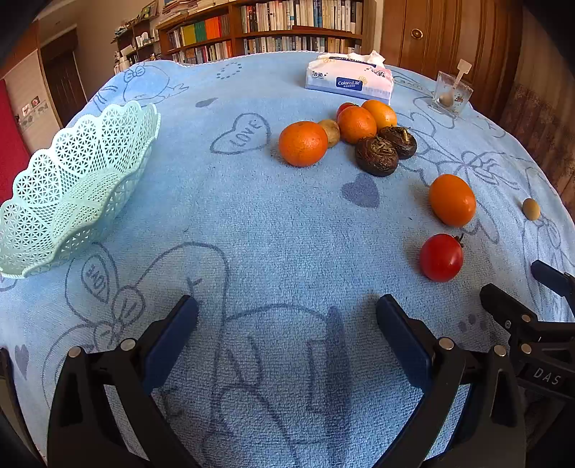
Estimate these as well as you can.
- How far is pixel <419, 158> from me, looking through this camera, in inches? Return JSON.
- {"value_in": 7.2}
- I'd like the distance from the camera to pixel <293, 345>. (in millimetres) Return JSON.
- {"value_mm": 97}
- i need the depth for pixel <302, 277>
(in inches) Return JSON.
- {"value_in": 4.7}
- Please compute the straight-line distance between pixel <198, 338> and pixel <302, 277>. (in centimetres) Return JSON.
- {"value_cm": 6.4}
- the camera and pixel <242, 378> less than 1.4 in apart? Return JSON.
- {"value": false}
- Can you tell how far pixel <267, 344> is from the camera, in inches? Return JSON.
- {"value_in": 3.8}
